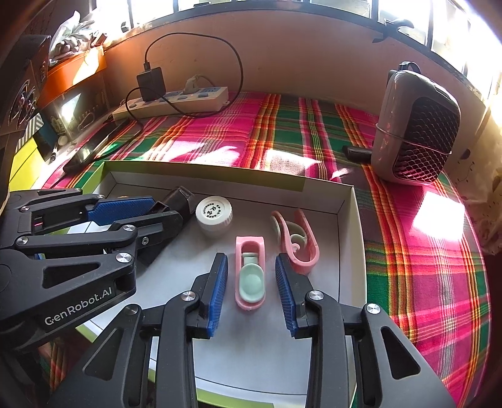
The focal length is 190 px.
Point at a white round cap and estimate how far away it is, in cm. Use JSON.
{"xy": [213, 211], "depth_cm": 13.6}
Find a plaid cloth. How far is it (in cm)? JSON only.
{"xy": [400, 268], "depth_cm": 12.1}
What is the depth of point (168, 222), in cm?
12.2
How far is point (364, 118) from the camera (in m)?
0.298
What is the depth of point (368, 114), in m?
0.316
